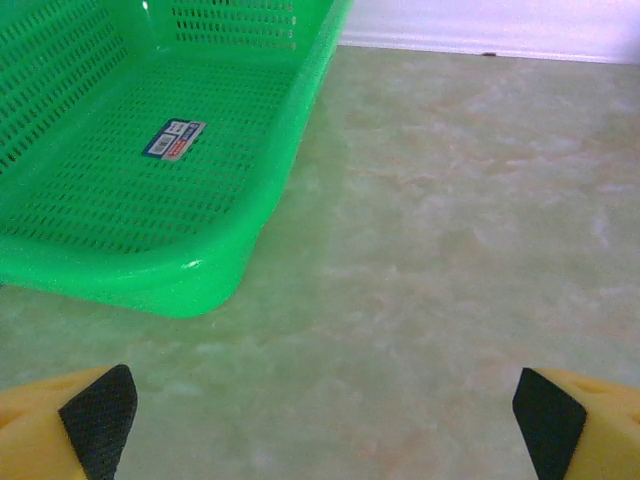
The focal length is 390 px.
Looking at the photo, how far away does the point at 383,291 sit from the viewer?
24.7cm

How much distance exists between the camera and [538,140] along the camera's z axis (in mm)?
342

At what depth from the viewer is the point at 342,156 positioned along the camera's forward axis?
33.0 centimetres

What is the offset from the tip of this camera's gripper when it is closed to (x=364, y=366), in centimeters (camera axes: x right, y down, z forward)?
(2.3, 4.0, 12.1)

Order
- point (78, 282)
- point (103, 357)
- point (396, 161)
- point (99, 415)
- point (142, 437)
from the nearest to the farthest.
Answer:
point (99, 415)
point (78, 282)
point (142, 437)
point (103, 357)
point (396, 161)

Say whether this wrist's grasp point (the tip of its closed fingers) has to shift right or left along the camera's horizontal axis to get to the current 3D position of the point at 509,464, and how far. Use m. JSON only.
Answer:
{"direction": "right", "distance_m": 0.089}

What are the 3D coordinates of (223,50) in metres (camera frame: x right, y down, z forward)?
(-0.104, -0.203, 0.419)

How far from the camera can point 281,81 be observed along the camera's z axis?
39.4cm

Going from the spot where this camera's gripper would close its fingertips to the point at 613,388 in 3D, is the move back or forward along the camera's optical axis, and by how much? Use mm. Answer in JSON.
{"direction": "back", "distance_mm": 18}

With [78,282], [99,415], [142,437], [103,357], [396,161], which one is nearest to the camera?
[99,415]

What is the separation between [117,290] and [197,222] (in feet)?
0.452

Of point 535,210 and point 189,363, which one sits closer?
point 189,363

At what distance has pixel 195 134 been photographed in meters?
0.339

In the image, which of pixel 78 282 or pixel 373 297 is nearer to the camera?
pixel 78 282

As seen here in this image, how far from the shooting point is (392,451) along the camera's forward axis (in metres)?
0.190

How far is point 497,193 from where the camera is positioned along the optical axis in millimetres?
301

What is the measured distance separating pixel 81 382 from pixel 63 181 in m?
0.280

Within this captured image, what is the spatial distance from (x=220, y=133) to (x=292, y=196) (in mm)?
97

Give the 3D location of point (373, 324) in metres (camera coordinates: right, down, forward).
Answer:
(0.032, 0.050, 0.233)

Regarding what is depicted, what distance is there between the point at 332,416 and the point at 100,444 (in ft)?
0.446

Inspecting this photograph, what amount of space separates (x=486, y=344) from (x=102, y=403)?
20.1 cm

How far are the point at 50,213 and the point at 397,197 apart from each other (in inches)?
10.06

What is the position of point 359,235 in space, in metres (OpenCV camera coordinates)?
(0.028, -0.003, 0.276)

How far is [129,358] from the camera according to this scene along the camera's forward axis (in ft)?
0.723

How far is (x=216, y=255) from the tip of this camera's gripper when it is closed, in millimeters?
69

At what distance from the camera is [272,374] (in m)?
0.214

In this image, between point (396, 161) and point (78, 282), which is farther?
point (396, 161)
